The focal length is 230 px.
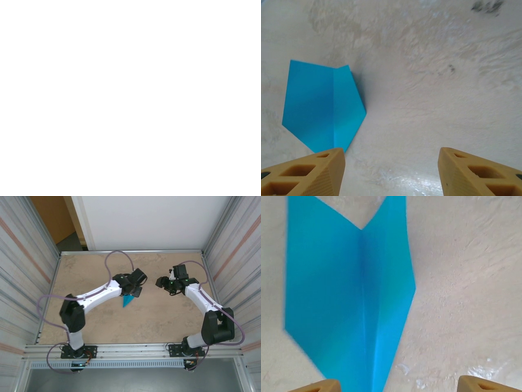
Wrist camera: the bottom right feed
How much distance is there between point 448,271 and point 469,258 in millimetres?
24

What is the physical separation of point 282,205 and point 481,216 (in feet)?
0.70

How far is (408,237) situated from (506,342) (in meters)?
0.14

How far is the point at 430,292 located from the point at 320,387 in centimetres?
16.5

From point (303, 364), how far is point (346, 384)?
0.222 ft

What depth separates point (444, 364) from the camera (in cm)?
22.2

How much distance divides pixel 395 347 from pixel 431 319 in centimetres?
4.6

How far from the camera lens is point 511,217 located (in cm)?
22.8

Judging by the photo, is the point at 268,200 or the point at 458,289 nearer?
the point at 458,289

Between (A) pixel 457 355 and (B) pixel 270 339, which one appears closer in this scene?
(A) pixel 457 355

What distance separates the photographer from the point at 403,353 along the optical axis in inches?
8.97

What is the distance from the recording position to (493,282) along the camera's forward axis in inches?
8.83

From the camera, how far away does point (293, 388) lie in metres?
0.24

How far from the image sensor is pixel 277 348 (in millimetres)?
243

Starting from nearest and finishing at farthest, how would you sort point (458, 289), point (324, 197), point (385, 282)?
1. point (385, 282)
2. point (458, 289)
3. point (324, 197)

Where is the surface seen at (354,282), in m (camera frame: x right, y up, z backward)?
(-0.033, 0.010, -0.210)

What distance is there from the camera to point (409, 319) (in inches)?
9.06

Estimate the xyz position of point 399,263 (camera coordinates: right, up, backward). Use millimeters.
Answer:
(7, 27, -212)

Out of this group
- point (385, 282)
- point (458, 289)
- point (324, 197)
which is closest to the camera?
point (385, 282)

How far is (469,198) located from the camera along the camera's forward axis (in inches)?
9.22

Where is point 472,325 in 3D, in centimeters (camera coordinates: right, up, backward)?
(7.9, -3.1, -22.3)

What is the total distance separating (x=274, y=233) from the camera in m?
0.26
